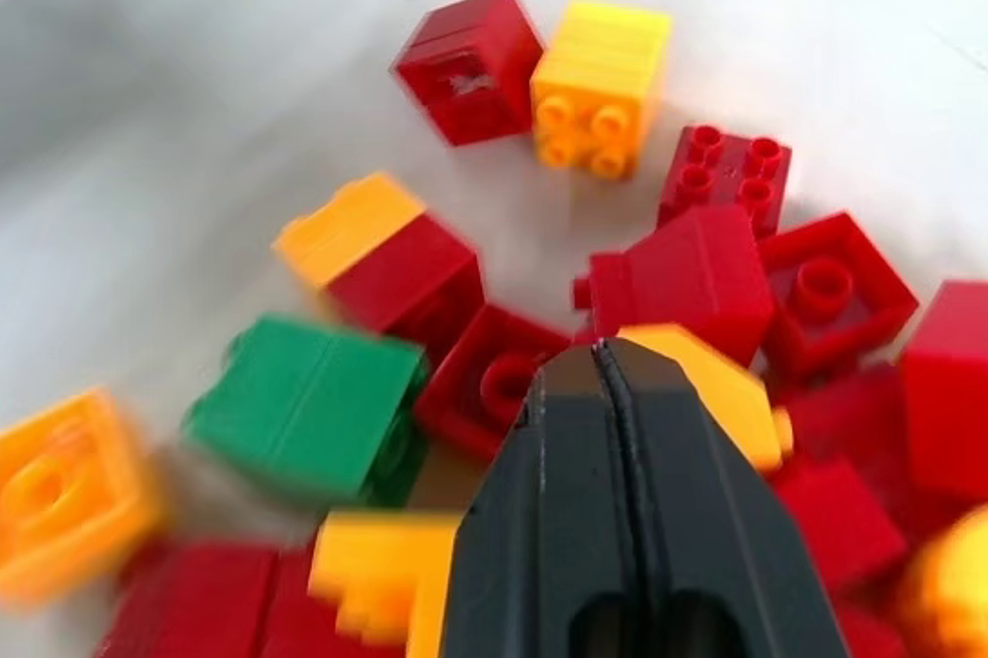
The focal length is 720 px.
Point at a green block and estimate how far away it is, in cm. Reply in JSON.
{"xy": [310, 403], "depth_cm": 12.7}
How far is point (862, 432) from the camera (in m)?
0.132
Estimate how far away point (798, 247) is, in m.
0.156
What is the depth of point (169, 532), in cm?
13.3
